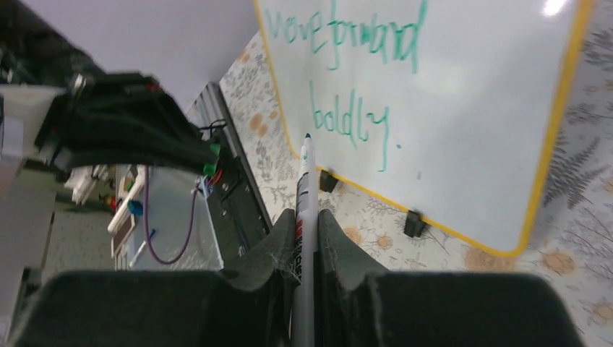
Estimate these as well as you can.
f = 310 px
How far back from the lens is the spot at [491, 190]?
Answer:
Approximately 0.257 meters.
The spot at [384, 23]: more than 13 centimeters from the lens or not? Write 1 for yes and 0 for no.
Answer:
1
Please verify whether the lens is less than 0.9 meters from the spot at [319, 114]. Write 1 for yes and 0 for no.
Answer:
1
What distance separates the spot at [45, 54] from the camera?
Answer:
I'd say 0.235 meters.
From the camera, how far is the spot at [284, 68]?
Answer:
It's about 0.416 meters away.
